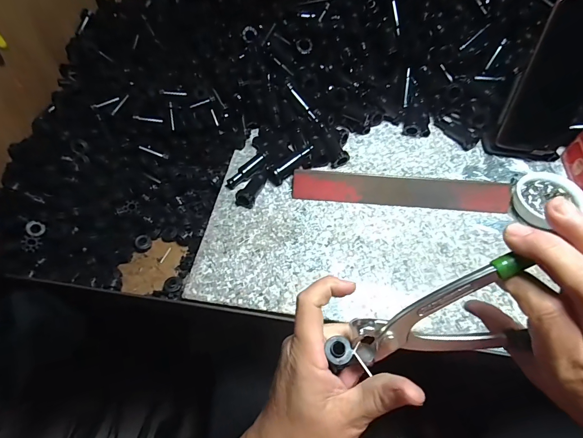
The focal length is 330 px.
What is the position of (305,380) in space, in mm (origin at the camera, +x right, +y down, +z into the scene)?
(9, 101, 206)

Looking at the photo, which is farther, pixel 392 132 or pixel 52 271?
pixel 392 132

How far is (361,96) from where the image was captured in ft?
1.606

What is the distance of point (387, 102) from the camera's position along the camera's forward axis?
0.487 meters

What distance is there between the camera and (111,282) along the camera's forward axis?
1.224 feet

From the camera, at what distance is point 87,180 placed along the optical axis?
40.5 cm

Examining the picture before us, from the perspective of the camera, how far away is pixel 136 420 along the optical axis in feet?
3.173

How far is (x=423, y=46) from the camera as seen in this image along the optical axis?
482mm

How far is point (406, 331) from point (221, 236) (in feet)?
0.787

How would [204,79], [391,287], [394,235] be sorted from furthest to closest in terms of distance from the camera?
[204,79] > [394,235] > [391,287]

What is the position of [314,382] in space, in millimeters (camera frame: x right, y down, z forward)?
(14, 102, 206)

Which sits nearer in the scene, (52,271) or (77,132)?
(52,271)

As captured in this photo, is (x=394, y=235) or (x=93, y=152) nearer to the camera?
(x=394, y=235)

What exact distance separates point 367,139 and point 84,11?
1.487 ft

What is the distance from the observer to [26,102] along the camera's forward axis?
422 mm

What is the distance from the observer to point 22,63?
411 mm

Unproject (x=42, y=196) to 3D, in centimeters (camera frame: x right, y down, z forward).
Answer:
(-30.0, -2.7, 39.5)

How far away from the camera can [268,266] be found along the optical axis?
1.198 ft

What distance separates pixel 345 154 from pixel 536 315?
29.8 centimetres

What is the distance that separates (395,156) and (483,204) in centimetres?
12.9

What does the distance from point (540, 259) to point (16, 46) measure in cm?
57.0

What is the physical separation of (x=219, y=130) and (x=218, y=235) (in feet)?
0.559

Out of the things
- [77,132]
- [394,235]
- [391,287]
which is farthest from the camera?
[77,132]
